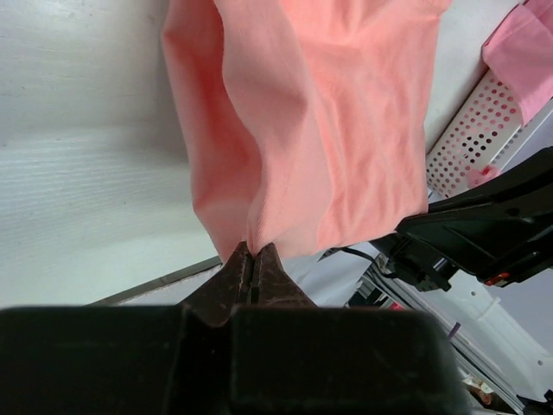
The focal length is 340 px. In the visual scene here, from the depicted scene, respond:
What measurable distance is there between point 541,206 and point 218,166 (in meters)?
0.223

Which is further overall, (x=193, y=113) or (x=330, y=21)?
(x=330, y=21)

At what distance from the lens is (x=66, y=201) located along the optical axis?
17.1 centimetres

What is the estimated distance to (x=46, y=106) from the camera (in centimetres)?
13.7

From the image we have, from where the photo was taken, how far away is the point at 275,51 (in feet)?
0.440

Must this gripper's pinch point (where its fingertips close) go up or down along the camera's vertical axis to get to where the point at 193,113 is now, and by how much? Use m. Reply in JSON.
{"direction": "up", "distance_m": 0.063}

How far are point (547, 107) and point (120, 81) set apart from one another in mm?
729

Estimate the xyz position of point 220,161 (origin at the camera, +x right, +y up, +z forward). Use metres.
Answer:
(-0.024, 0.024, 0.164)

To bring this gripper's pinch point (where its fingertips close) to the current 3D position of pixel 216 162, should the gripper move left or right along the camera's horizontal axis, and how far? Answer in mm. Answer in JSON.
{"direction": "left", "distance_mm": 21}

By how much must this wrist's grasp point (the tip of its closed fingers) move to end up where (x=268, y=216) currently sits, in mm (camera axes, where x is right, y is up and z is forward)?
(5, 15, -16)

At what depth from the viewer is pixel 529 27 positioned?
40.8 centimetres

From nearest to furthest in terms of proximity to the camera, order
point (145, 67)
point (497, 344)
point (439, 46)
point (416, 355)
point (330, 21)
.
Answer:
point (416, 355), point (145, 67), point (330, 21), point (439, 46), point (497, 344)

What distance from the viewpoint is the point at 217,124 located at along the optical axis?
0.531 ft

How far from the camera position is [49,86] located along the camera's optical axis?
133mm

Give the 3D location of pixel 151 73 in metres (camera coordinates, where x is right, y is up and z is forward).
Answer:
(-0.055, 0.064, 0.158)

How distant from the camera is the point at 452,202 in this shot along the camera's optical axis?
266mm

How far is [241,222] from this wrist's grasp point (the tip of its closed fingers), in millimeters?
16

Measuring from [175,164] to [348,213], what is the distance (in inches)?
4.42

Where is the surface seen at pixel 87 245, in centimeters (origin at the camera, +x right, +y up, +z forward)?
(-10.9, -2.0, 20.1)

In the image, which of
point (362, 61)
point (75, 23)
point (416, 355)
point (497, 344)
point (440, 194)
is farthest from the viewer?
point (440, 194)

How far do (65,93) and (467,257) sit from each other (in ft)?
0.976

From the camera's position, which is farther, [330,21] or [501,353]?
[501,353]

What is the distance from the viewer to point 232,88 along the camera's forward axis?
0.456ft

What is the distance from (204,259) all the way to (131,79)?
18.1 cm

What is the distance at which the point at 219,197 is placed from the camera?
16.6 cm

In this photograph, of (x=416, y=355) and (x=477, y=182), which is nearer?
(x=416, y=355)

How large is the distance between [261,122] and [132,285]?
181 millimetres
